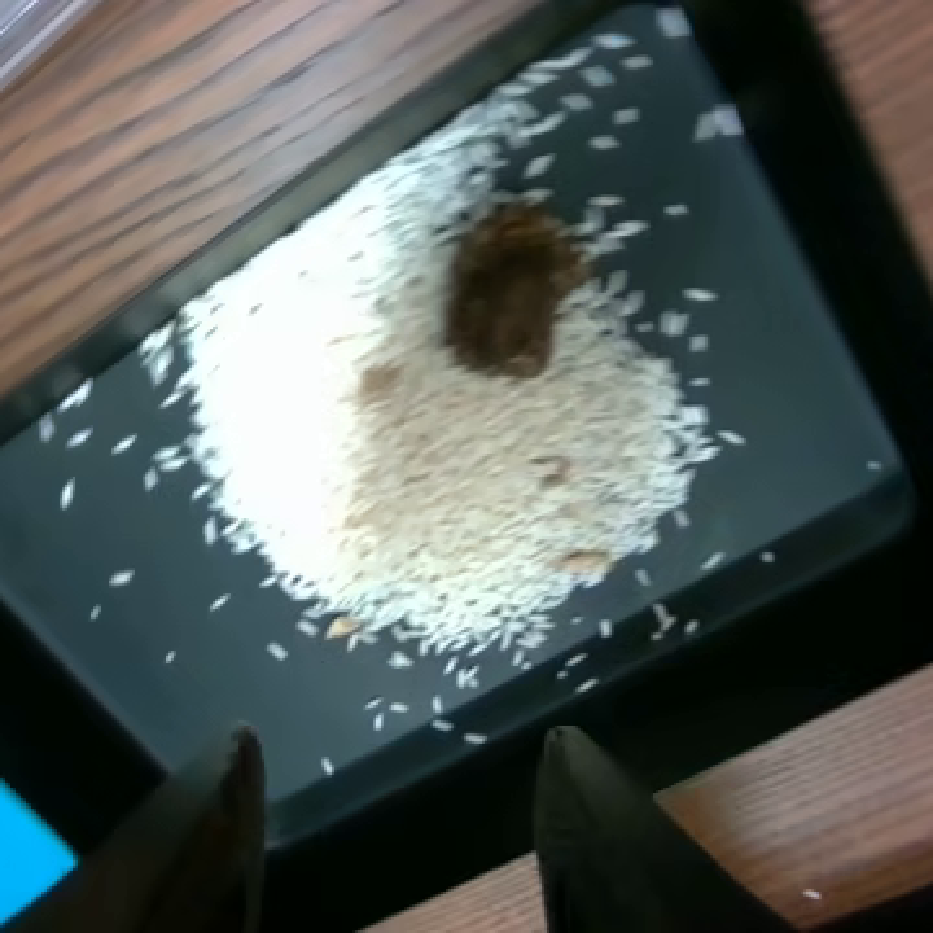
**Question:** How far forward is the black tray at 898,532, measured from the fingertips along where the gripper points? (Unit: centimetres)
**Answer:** Roughly 14.0 centimetres.

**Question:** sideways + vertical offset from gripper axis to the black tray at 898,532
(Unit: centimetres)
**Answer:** 14.3 centimetres to the right / 4.7 centimetres down.

